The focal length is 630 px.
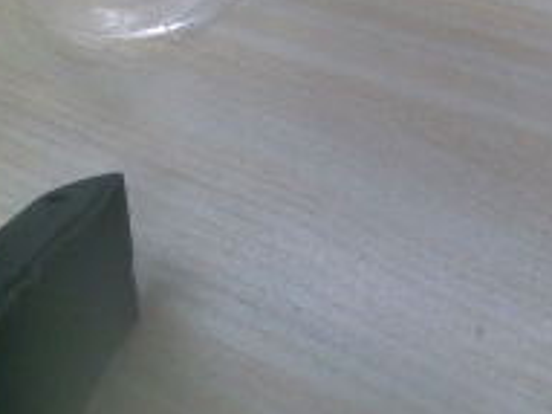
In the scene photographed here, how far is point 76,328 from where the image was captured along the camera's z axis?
0.08m

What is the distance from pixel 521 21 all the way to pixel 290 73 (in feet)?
0.17

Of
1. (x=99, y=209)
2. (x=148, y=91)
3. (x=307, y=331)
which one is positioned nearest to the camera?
(x=99, y=209)

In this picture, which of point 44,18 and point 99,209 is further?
point 44,18

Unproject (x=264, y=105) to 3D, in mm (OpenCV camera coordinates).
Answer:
(-2, -20, 124)

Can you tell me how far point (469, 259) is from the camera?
0.354ft

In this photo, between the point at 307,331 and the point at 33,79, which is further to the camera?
the point at 33,79

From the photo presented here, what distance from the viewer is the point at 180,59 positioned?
131mm

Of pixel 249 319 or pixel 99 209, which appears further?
pixel 249 319

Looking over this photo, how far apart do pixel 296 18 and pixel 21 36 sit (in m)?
0.06

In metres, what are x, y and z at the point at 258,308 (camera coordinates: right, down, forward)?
(-0.003, 0.017, 0.108)

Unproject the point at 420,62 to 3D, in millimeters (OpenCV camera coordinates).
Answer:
(30, -30, 125)

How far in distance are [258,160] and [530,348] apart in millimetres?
58

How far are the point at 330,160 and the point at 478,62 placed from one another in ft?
0.12

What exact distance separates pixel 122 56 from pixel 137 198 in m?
0.03

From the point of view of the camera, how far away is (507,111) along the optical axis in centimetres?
11.9

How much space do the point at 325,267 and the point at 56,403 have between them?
0.05m

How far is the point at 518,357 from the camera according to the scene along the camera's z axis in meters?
0.10

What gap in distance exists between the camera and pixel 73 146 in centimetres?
12.5

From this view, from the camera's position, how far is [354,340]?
0.342 feet

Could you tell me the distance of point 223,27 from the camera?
0.438 feet

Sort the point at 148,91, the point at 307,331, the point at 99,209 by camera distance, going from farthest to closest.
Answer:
the point at 148,91
the point at 307,331
the point at 99,209

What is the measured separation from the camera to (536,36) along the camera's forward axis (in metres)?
0.12
